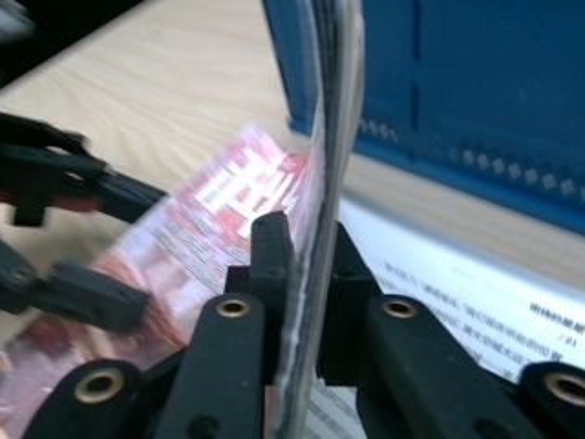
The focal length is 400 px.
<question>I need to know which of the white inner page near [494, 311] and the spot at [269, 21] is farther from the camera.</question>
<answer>the spot at [269, 21]</answer>
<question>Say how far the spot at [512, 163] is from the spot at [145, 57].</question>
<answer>34.0 cm</answer>
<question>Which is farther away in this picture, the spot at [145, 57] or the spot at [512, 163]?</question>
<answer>the spot at [145, 57]</answer>
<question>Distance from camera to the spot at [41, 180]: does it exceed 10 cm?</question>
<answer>yes</answer>
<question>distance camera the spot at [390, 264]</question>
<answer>17.4 cm</answer>
